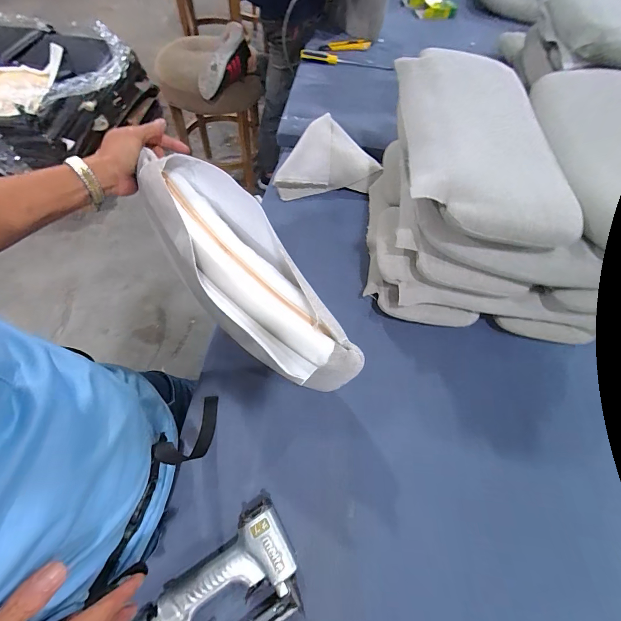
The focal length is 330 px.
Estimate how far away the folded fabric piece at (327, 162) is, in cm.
80.0
